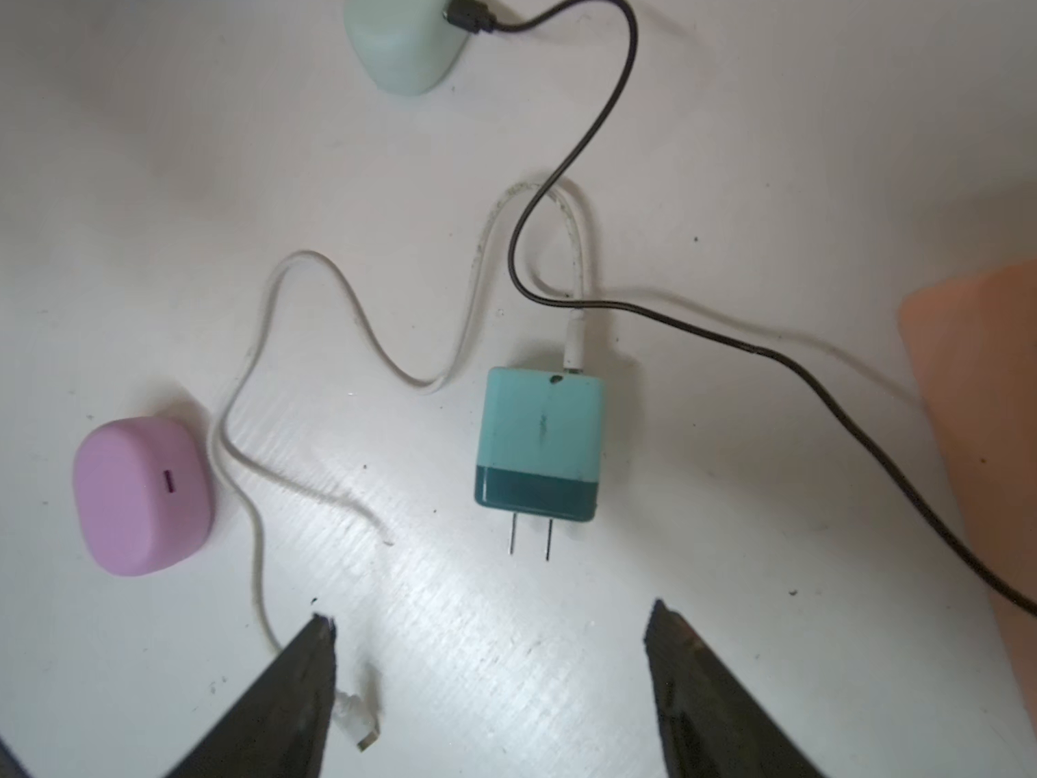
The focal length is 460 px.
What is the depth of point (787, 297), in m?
0.166
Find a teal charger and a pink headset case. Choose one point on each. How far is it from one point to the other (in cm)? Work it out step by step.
Teal charger: pixel (541, 443), depth ≈ 15.2 cm
Pink headset case: pixel (142, 496), depth ≈ 17.8 cm
Difference in the image plane ≈ 15.3 cm
Depth difference = 17.8 − 15.2 = 2.6 cm
Straight-line distance = √(difference in the image plane² + depth difference²) = √(15.3² + 2.6²) = 15.5 cm
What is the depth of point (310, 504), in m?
0.194
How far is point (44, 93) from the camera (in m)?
0.228
